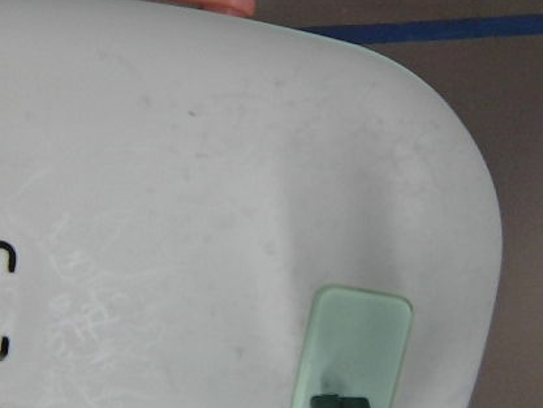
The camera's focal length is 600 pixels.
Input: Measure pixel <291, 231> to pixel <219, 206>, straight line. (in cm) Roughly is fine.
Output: Close to 2 cm.
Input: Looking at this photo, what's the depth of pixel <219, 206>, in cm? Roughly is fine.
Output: Approximately 15 cm.
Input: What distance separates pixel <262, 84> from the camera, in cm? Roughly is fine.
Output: Its depth is about 15 cm.
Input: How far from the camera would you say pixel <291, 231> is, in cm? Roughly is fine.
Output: Depth: 15 cm.
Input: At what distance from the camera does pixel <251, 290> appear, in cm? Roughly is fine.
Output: That's 15 cm.
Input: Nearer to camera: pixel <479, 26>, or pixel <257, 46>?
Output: It's pixel <257, 46>.
